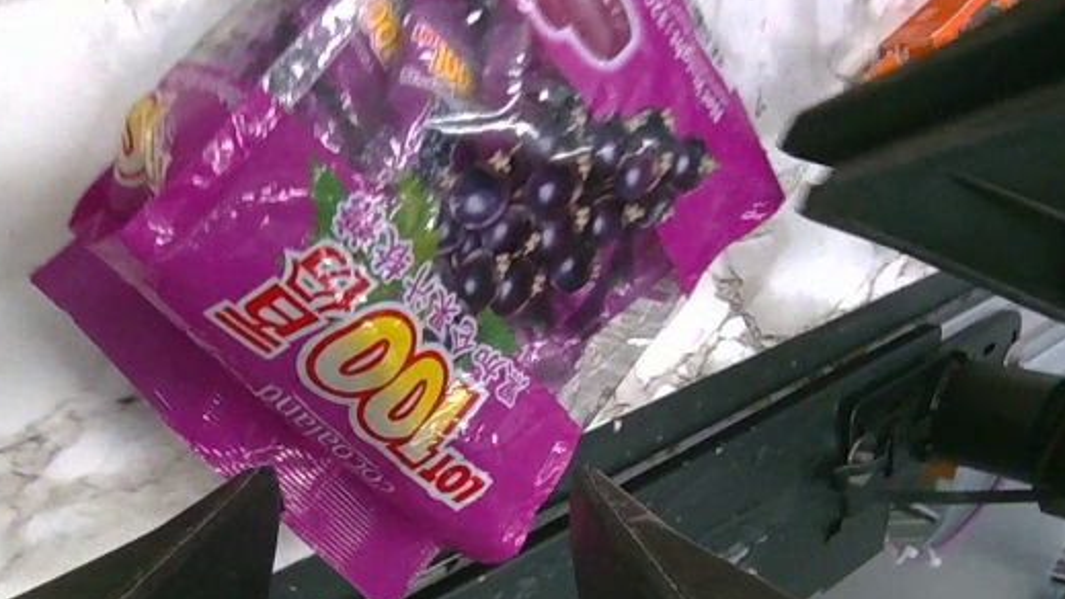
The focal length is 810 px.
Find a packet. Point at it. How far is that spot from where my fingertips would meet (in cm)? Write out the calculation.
Where the fingertips would meet: at (420, 489), depth ≈ 14.9 cm
Packet: at (392, 232), depth ≈ 16.3 cm
Forward = object depth - fingertip depth = 16.3 - 14.9 = 1.4 cm
Right of the fingertips ≈ -0.6 cm
Down from the fingertips ≈ -5.0 cm
Distance = √(forward² + right² + down²) = √(1.4² + (-0.6)² + (-5.0)²) = 5.2 cm
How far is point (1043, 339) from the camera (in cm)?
56.4
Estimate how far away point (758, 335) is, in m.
0.367
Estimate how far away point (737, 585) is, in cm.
9.0
